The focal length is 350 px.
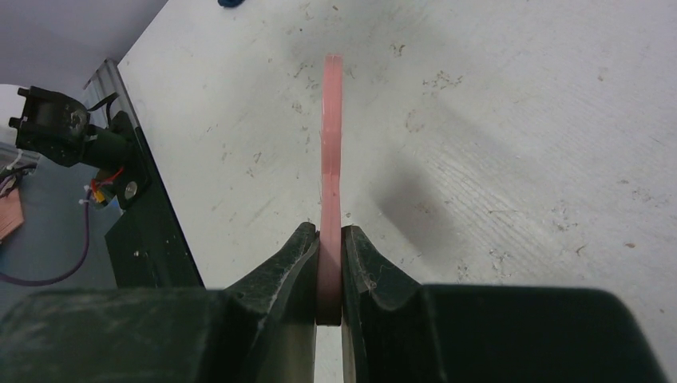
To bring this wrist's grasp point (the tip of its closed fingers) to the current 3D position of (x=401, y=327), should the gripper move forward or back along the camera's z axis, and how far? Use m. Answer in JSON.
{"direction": "back", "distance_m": 0.108}

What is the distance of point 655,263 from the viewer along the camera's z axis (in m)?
0.226

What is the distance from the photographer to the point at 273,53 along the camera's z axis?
1.556 ft

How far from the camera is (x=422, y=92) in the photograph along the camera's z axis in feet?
1.134

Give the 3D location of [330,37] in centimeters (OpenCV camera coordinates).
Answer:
(-0.6, -19.1, 43.0)

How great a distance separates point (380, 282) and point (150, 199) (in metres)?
0.518

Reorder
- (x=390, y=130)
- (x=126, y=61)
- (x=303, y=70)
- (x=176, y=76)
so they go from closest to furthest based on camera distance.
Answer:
(x=390, y=130), (x=303, y=70), (x=176, y=76), (x=126, y=61)

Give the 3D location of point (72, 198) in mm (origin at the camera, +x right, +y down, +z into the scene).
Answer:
(-488, 14, 634)

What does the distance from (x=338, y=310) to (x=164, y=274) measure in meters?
0.403

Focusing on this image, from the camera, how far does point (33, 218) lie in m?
0.691

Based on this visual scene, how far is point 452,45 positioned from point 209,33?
0.412 m

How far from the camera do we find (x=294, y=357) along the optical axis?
6.8 centimetres

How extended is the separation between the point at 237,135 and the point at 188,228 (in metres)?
0.140

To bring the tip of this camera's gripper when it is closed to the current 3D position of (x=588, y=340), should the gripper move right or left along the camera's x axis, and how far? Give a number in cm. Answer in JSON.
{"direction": "right", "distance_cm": 2.5}

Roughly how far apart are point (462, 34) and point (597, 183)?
187 millimetres

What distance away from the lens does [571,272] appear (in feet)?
0.807

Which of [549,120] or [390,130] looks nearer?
[549,120]

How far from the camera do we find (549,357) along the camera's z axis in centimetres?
2.9

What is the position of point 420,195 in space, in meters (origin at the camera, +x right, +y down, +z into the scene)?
(0.077, 0.004, 0.317)

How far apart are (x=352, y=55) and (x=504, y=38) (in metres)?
0.163

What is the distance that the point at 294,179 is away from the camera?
393 mm

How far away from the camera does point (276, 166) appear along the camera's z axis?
0.413 metres

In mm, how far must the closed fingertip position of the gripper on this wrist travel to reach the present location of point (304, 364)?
68

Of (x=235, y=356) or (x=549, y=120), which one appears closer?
(x=235, y=356)

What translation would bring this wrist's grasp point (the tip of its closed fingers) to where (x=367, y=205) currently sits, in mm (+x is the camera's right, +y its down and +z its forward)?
(34, -4, 191)

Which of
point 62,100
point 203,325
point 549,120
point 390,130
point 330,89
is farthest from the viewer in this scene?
point 62,100

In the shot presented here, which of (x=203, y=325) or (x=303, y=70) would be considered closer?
(x=203, y=325)
